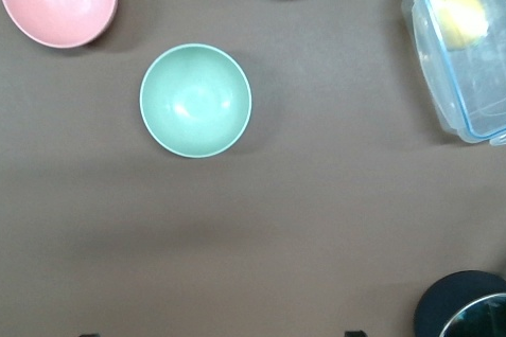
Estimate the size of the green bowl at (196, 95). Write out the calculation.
True size ≈ 13.8 cm
Edge pixels: (195, 43), (195, 157)
Apparent size = 157 - 43 = 114 px
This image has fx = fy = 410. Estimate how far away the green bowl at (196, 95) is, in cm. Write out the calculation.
Distance = focal length × true size / apparent size = 410 × 13.8 / 114 = 49.6 cm
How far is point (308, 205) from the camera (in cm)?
56.5
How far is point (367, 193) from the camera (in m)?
0.561
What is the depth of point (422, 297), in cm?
58.8
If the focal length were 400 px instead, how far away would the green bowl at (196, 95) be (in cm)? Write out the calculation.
Distance = focal length × true size / apparent size = 400 × 13.8 / 114 = 48.4 cm
